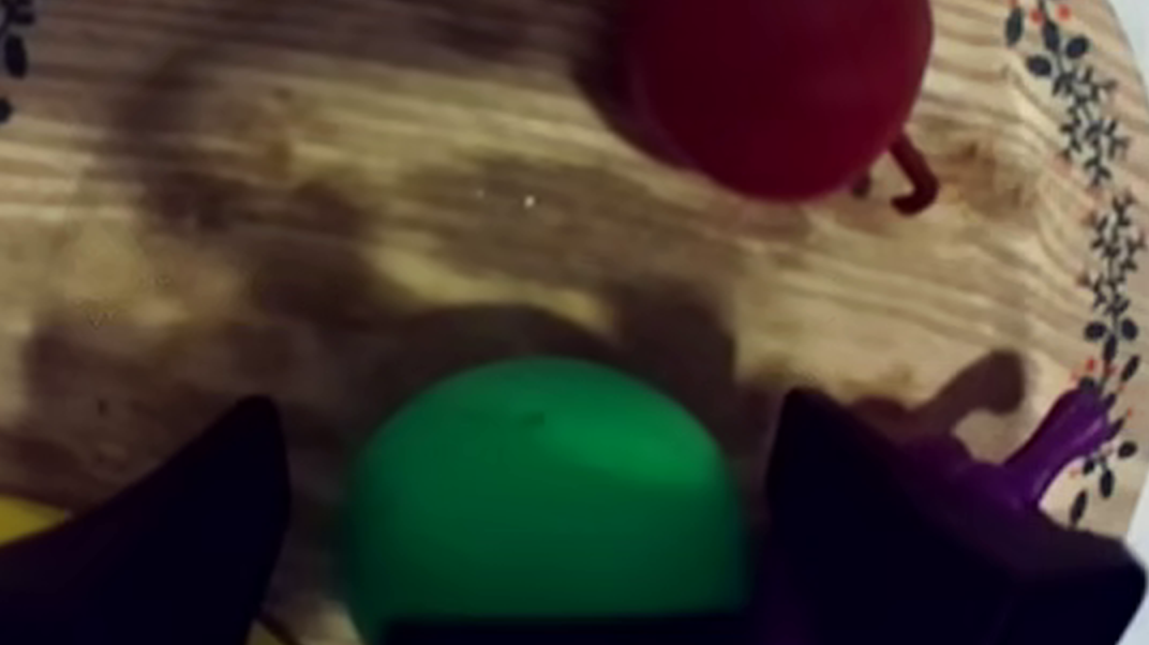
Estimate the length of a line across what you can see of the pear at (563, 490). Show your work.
Actual size: about 5.7 cm
Endpoints: (351, 509), (731, 476)
Apparent size = sqrt((731 - 351)^2 + (509 - 476)^2) = 381 px
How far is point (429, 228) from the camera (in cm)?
15.2
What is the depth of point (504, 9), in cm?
14.4
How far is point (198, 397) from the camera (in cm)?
15.3
